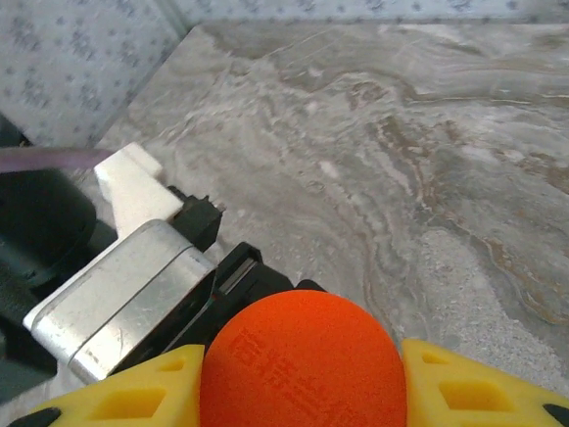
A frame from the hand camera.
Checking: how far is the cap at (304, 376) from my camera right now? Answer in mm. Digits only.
78

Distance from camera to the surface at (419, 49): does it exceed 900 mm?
no

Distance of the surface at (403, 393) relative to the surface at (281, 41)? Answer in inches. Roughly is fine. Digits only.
25

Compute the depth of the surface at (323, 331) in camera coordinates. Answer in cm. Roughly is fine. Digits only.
8

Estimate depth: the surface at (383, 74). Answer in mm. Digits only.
487

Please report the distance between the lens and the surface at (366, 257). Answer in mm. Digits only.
364

